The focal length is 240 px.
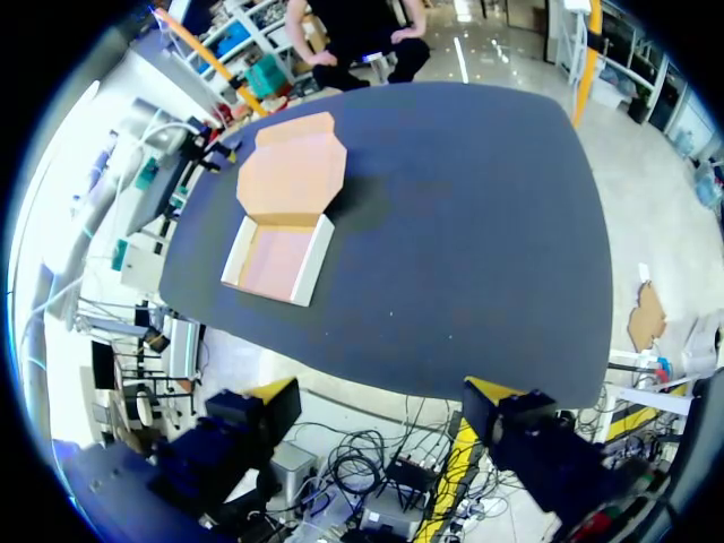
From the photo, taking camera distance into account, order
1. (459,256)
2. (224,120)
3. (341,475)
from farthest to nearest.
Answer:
1. (224,120)
2. (341,475)
3. (459,256)

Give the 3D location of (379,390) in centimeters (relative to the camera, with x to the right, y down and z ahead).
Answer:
(0.7, 46.3, 101.9)

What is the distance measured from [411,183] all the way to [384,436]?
0.969 meters

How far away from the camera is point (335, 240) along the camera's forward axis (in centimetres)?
37.8

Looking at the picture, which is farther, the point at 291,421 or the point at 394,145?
the point at 394,145

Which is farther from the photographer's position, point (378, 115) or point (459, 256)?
point (378, 115)

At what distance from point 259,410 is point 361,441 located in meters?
1.047

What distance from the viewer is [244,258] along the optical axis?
431 millimetres

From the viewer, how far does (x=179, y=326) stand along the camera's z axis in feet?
4.036

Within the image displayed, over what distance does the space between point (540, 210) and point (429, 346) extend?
0.891 feet

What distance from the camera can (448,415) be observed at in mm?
891

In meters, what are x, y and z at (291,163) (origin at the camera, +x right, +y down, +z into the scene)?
(-0.149, -0.217, 0.346)

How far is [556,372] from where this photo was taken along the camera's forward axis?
0.240 meters

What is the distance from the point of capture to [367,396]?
3.372 ft

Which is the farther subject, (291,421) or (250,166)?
(250,166)

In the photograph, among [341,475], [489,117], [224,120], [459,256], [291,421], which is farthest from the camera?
[224,120]

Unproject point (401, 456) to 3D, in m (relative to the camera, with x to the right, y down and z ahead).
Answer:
(0.099, 0.717, 0.835)

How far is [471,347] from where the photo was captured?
283 mm

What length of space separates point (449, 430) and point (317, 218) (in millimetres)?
964

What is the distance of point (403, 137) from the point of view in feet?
1.297

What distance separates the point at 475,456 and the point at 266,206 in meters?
1.206

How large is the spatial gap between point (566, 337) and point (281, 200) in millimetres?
496

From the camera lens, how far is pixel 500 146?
13.15 inches
